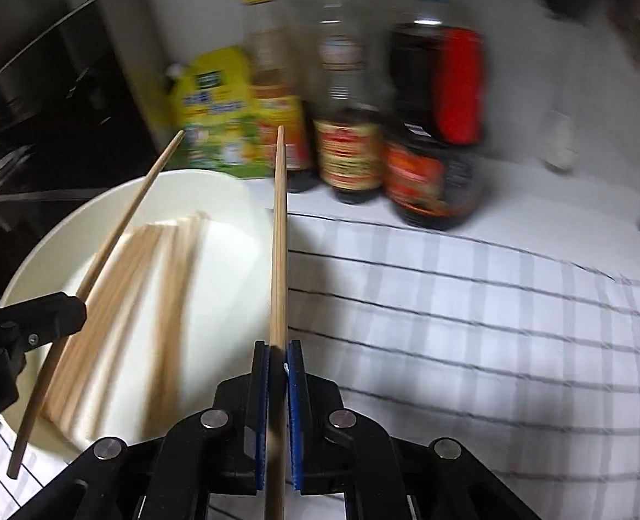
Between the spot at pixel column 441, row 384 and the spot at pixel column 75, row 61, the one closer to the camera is the spot at pixel column 441, row 384.
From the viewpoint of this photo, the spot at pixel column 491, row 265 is 27 centimetres away.
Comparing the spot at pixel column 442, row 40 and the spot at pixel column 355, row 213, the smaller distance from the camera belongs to the spot at pixel column 442, row 40.
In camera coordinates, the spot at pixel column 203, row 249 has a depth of 31 centimetres.
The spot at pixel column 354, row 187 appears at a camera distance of 35 centimetres.
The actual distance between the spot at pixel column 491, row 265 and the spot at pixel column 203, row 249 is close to 27 centimetres.
